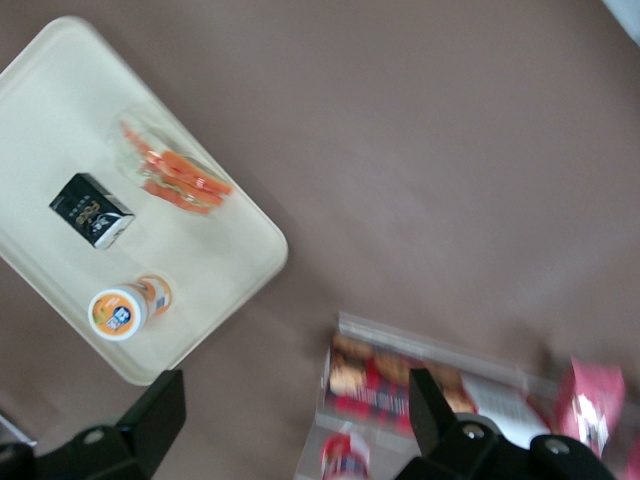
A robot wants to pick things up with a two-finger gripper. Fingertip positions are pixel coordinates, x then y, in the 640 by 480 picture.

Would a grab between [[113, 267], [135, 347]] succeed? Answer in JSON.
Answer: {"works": true}

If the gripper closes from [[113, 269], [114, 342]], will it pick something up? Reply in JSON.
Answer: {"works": true}

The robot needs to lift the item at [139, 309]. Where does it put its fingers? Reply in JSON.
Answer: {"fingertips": [[113, 276], [146, 336]]}

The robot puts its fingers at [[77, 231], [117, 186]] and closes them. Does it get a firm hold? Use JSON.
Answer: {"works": true}

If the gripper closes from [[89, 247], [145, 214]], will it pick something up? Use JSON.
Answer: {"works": true}

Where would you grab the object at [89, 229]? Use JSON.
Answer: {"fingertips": [[80, 239], [118, 183]]}

